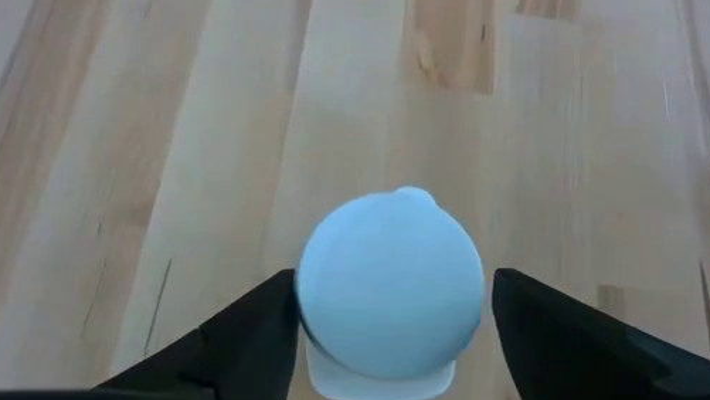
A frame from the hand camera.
[request] How much distance separates the camera from the white-capped bottle at pixel (390, 288)? I need it in cm. A rough figure will do. Answer in JSON.
[reply] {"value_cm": 9}
[request] The spot at pixel (216, 40) is less than 40 centimetres from camera, true? Answer in JSON.
[reply] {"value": true}
[request] Tell me whether the spot at pixel (342, 192) is closer to the camera than the spot at pixel (380, 246). Answer in JSON.
[reply] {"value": false}
[request] Please report the distance between the lens and the spot at pixel (534, 224). I need it in cm. A rough figure will do. Answer in JSON.
[reply] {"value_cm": 19}
[request] I want the one farther from the camera, the spot at pixel (274, 176) or the spot at pixel (577, 47). Answer in JSON.
[reply] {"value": "spot at pixel (577, 47)"}
